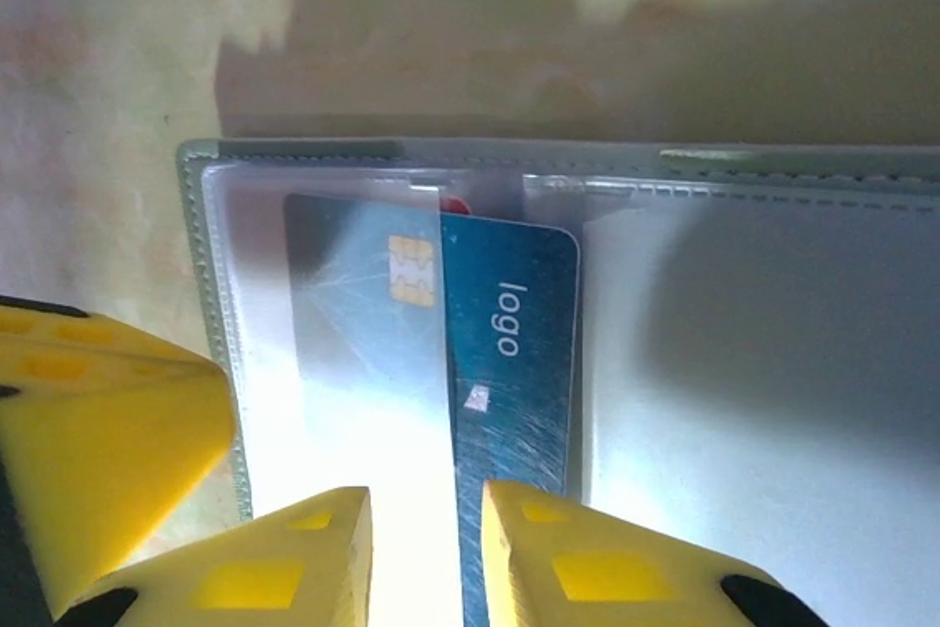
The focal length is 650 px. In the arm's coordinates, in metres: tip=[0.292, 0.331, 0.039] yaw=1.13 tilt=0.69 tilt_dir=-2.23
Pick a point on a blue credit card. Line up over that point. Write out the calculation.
Blue credit card: pixel (518, 344)
Spot straight below the gripper: (487, 462)
Error right in the image ≈ 0.005 m
Error up in the image ≈ 0.022 m
Image right, in the arm's axes = (cos(yaw), sin(yaw)) = (cos(1.13), sin(1.13)) = (0.427, 0.904)
Image up, in the arm's axes = (-sin(yaw), cos(yaw)) = (-0.904, 0.427)
Move = error right * image right + error up * image up = 0.005 * (0.427, 0.904) + 0.022 * (-0.904, 0.427) = (-0.018, 0.014) m
Target = tip + move = (0.292, 0.331) + (-0.018, 0.014) = (0.274, 0.345) m
Length of the move = sqrt((-0.018)^2 + 0.014^2) = 0.023 m
Lined up to begin with (within 0.02 m)? 0.023 >= 0.02, so no
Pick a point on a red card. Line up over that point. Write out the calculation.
Red card: pixel (454, 204)
Spot straight below the gripper: (487, 462)
Error right in the image ≈ -0.004 m
Error up in the image ≈ 0.042 m
Image right, in the arm's axes = (cos(yaw), sin(yaw)) = (cos(1.13), sin(1.13)) = (0.427, 0.904)
Image up, in the arm's axes = (-sin(yaw), cos(yaw)) = (-0.904, 0.427)
Move = error right * image right + error up * image up = -0.004 * (0.427, 0.904) + 0.042 * (-0.904, 0.427) = (-0.040, 0.014) m
Target = tip + move = (0.292, 0.331) + (-0.040, 0.014) = (0.252, 0.345) m
Length of the move = sqrt((-0.040)^2 + 0.014^2) = 0.042 m
Lined up to begin with (within 0.02 m)? 0.042 >= 0.02, so no
